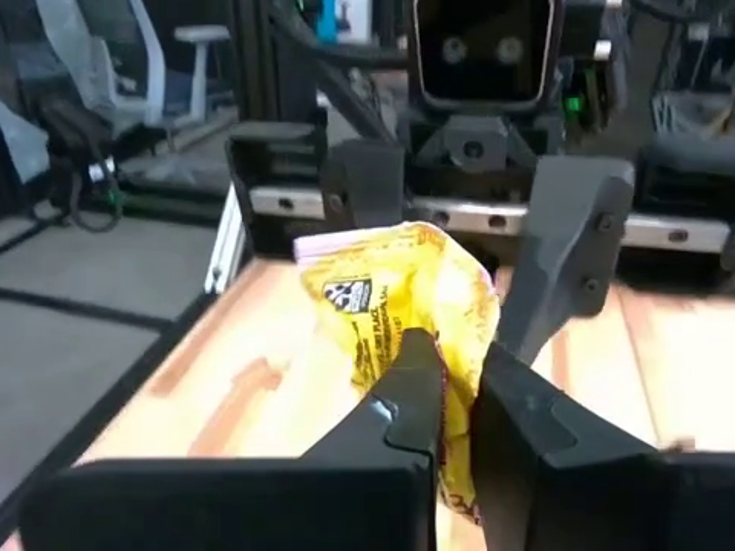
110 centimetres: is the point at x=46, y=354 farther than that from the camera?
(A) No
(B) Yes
(B) Yes

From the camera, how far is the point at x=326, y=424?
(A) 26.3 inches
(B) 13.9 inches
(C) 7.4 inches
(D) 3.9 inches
(B) 13.9 inches

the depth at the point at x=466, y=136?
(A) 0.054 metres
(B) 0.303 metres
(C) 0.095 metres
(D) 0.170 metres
(D) 0.170 metres

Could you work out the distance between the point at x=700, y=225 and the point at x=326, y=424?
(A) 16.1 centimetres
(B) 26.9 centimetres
(B) 26.9 centimetres

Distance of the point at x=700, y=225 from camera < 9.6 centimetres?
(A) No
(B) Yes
(A) No

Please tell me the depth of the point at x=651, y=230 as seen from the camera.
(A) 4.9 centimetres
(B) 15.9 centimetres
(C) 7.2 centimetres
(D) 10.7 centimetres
(B) 15.9 centimetres

